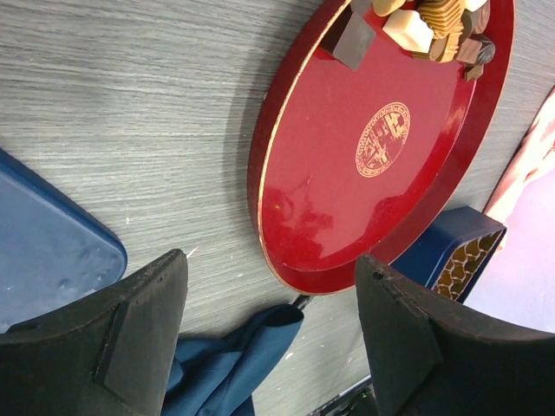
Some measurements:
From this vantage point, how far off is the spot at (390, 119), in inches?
Its depth is about 12.7 inches.
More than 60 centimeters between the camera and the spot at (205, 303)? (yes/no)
no
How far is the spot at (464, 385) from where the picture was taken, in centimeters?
6.3 centimeters from the camera.
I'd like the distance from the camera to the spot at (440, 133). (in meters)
That's 0.393 meters.
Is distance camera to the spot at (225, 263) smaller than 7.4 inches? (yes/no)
no
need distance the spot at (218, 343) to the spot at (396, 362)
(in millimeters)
It comes to 245 millimeters.
